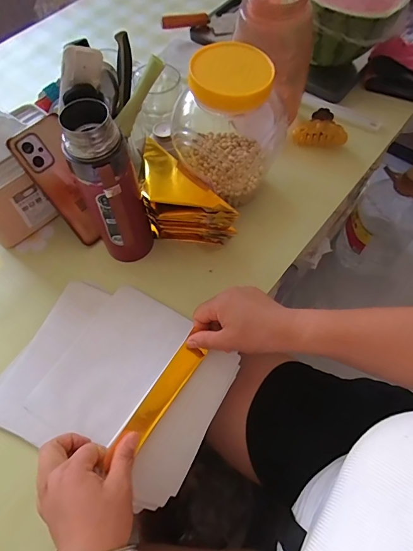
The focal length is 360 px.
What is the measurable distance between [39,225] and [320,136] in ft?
1.515

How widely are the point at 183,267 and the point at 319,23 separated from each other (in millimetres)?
436

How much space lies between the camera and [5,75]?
2.322 ft

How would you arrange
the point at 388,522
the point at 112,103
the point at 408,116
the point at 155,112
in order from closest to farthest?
the point at 388,522, the point at 112,103, the point at 155,112, the point at 408,116

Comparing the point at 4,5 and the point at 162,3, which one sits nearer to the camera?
the point at 162,3

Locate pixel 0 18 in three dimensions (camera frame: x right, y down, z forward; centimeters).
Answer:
(-62.5, -78.0, 108.7)

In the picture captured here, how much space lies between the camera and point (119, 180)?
0.373 m

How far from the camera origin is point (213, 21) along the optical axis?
752 millimetres

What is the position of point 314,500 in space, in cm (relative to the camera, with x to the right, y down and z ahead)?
(11.6, 24.1, 38.4)

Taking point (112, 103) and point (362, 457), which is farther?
point (112, 103)

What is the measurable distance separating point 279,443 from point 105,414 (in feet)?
0.848

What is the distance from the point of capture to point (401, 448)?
0.268 m

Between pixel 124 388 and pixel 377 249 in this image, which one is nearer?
pixel 124 388

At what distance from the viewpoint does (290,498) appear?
1.685 feet

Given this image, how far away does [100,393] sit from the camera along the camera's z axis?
0.420m

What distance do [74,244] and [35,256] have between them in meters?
0.058

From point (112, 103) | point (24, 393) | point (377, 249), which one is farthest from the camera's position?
point (377, 249)

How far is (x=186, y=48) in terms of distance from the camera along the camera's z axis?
0.733 m

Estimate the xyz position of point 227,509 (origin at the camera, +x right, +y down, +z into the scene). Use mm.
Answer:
(37, 426, 653)

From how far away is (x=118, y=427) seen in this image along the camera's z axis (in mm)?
395

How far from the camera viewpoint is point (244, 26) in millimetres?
494

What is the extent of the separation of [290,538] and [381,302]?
0.948 m

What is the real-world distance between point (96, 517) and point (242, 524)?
450 millimetres
